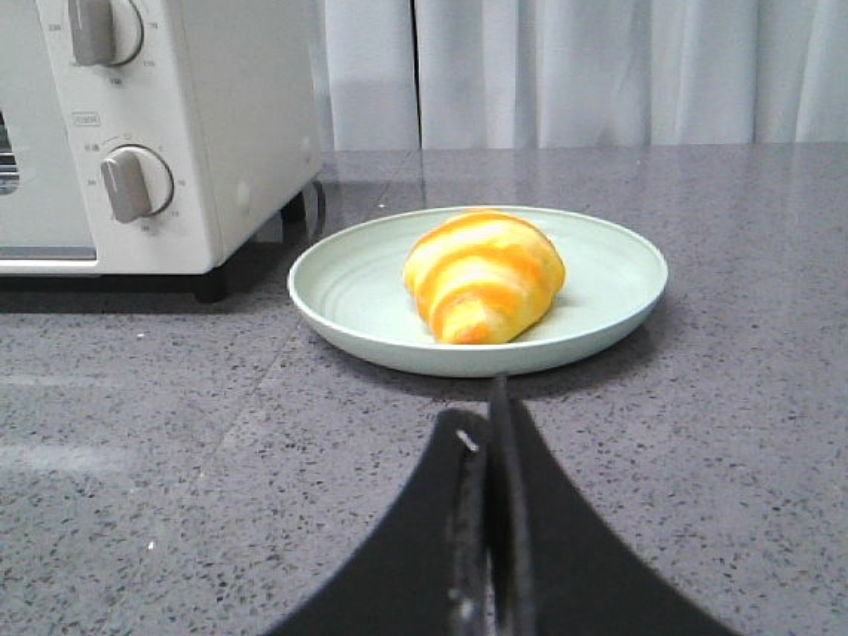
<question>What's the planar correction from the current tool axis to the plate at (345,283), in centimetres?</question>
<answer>7.7 centimeters left / 8.7 centimeters down</answer>
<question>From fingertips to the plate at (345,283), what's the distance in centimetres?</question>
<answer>31.2 centimeters</answer>
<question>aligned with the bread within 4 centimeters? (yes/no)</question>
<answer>No</answer>
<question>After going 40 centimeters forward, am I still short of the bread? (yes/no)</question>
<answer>No</answer>
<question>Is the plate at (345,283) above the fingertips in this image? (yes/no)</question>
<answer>Yes</answer>
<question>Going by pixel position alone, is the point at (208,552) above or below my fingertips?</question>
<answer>Below</answer>
